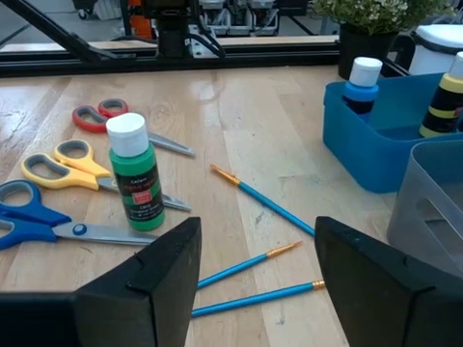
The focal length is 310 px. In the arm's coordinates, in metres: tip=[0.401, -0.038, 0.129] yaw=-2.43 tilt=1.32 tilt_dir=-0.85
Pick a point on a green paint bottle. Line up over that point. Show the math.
Green paint bottle: at (133, 173)
Going straight down, the gripper lands: below the picture
Gap right in the picture ≈ -0.080 m
Gap up in the picture ≈ 0.109 m
Picture right, in the arm's axes = (cos(yaw), sin(yaw)) = (cos(-2.43), sin(-2.43)) = (-0.757, -0.653)
Picture up, in the arm's axes = (-sin(yaw), cos(yaw)) = (0.653, -0.757)
Move = gap right · picture right + gap up · picture up = -0.080 · (-0.757, -0.653) + 0.109 · (0.653, -0.757) = (0.132, -0.030) m
New position = tip + move = (0.401, -0.038) + (0.132, -0.030) = (0.533, -0.068) m
Length of the move = √(0.132² + (-0.030)²) = 0.135 m
Already lined up (within 0.02 m)? 0.135 ≥ 0.02, so no
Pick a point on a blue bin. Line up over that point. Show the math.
Blue bin: at (370, 153)
Going straight down, the gripper lands: below the picture
Gap right in the picture ≈ 0.119 m
Gap up in the picture ≈ 0.169 m
Picture right, in the arm's axes = (cos(yaw), sin(yaw)) = (cos(-2.43), sin(-2.43)) = (-0.757, -0.653)
Picture up, in the arm's axes = (-sin(yaw), cos(yaw)) = (0.653, -0.757)
Move = gap right · picture right + gap up · picture up = 0.119 · (-0.757, -0.653) + 0.169 · (0.653, -0.757) = (0.020, -0.206) m
New position = tip + move = (0.401, -0.038) + (0.020, -0.206) = (0.421, -0.244) m
Length of the move = √(0.020² + (-0.206)²) = 0.207 m
Already lined up (within 0.02 m)? 0.207 ≥ 0.02, so no
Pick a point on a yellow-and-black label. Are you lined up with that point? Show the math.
Yellow-and-black label: at (457, 89)
Going straight down, the gripper lands: below the picture
Gap right in the picture ≈ 0.237 m
Gap up in the picture ≈ 0.254 m
Picture right, in the arm's axes = (cos(yaw), sin(yaw)) = (cos(-2.43), sin(-2.43)) = (-0.757, -0.653)
Picture up, in the arm's axes = (-sin(yaw), cos(yaw)) = (0.653, -0.757)
Move = gap right · picture right + gap up · picture up = 0.237 · (-0.757, -0.653) + 0.254 · (0.653, -0.757) = (-0.014, -0.347) m
New position = tip + move = (0.401, -0.038) + (-0.014, -0.347) = (0.387, -0.385) m
Length of the move = √((-0.014)² + (-0.347)²) = 0.347 m
Lined up (within 0.02 m)? 0.347 ≥ 0.02, so no
